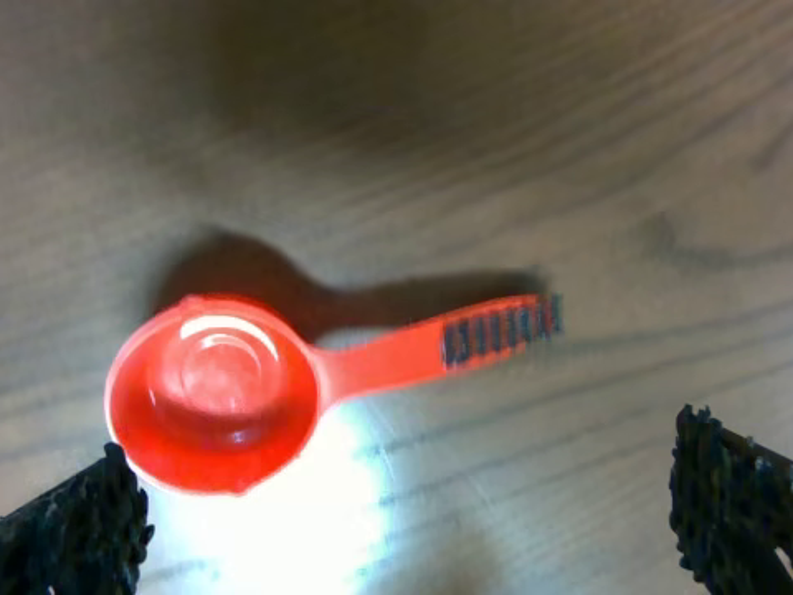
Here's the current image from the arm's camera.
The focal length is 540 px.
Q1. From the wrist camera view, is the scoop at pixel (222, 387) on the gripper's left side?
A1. Yes

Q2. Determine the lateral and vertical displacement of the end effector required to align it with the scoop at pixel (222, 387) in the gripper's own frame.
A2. Left: 5.8 cm, then down: 3.5 cm

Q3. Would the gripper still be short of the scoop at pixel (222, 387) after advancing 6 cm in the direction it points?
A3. Yes

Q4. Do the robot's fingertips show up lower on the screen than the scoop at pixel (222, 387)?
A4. Yes

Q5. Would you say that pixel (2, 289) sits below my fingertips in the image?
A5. No

